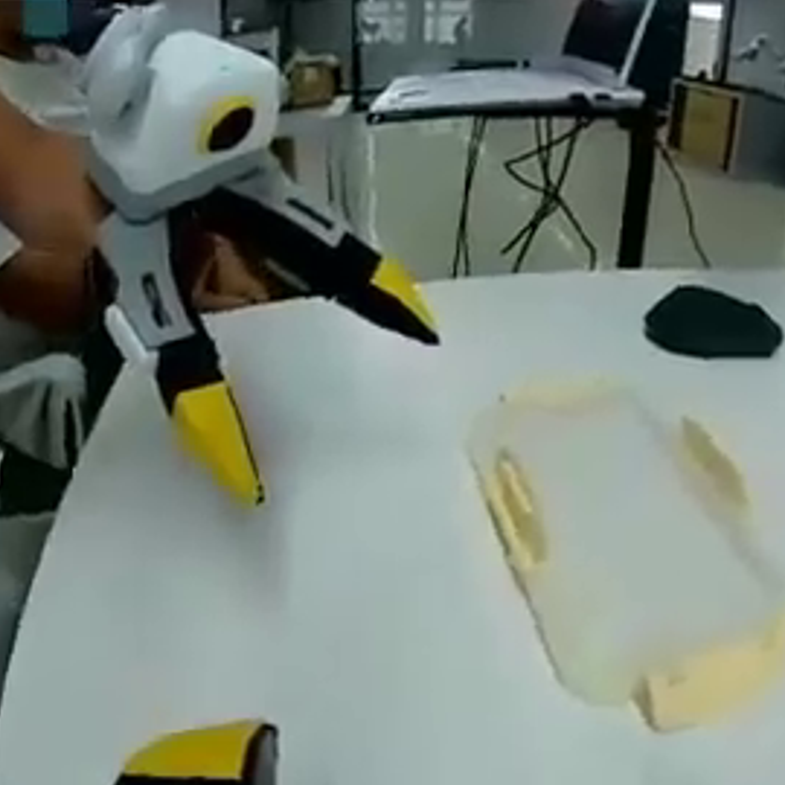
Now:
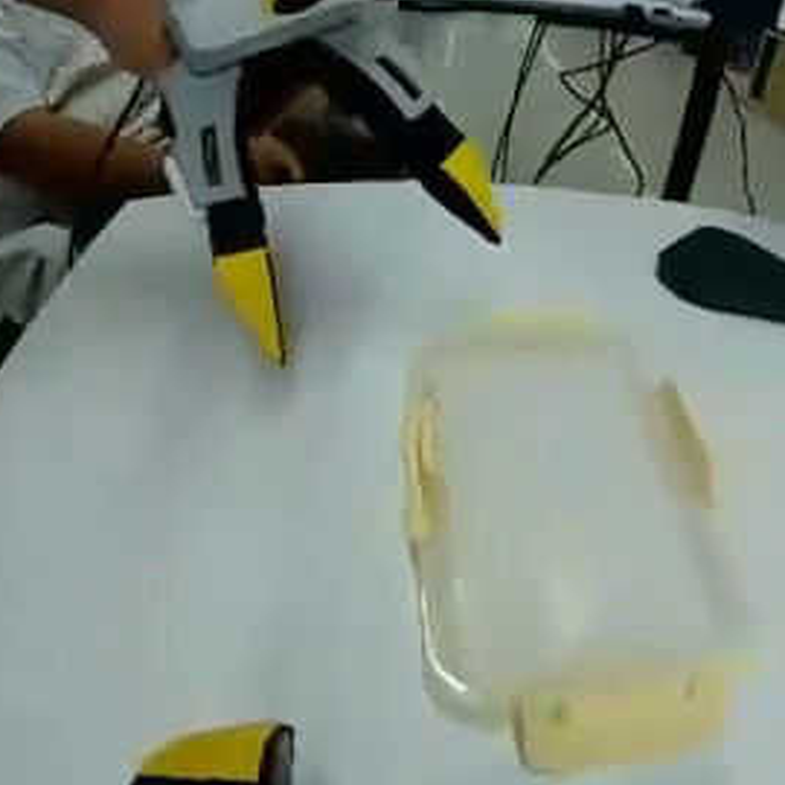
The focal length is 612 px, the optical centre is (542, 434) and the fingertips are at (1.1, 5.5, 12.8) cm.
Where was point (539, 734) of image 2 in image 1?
[662, 697]
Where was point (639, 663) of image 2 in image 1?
[720, 633]
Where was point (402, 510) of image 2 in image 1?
[501, 551]
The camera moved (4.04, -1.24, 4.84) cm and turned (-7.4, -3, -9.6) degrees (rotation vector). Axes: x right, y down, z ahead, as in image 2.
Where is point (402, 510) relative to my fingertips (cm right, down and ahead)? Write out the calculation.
Match in image 1: (501, 551)
Lens distortion: small
With the camera's turn undone = (501, 551) rotated by (7.4, 3, 9.6) degrees = (521, 465)
Shift in x = 521 - 402 = 119 px
Pixels from centre = 521 - 542 = -21 px
Depth = (focal length * move right - pixels from centre * move ahead) / shift = (612 * 4.04 - (-21) * 4.84) / 119 = (2472.48 - (-101.64)) / 119 = 2574.12 / 119 = 21.6 cm
Right of the camera ~ -5.1 cm
Down from the camera ~ 2.7 cm
From the fingertips = (right, down, depth) - fingertips = (-5.1, 2.7, 21.6) - (1.1, 5.5, 12.8) = (-6.2, -2.8, 8.8) cm
Is that point where the fingertips would close? no
